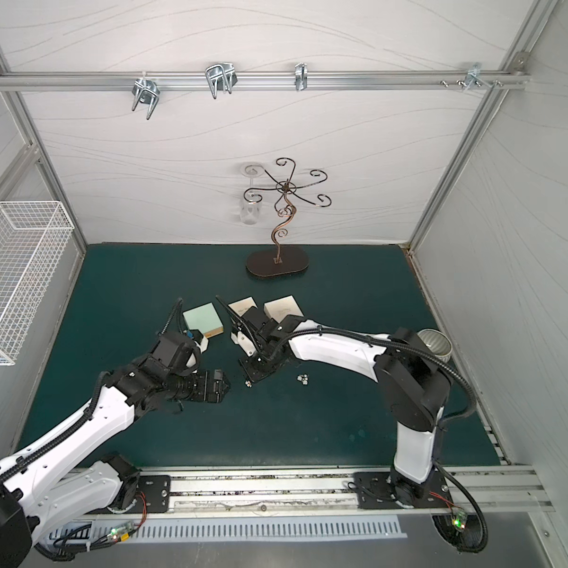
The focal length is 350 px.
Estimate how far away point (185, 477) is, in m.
0.78
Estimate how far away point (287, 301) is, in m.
1.03
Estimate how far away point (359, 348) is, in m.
0.54
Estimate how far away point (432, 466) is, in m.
0.66
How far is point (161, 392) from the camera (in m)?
0.58
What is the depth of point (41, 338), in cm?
101.2
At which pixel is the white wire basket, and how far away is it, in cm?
(20, 250), 78.2 cm
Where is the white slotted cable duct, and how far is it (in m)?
(377, 528), 0.717 m
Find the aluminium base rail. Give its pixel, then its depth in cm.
(467, 491), 72.7 cm
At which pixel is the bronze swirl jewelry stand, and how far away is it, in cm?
(287, 200), 98.8 cm
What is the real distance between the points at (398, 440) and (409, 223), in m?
0.83
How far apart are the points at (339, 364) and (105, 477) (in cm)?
45.7
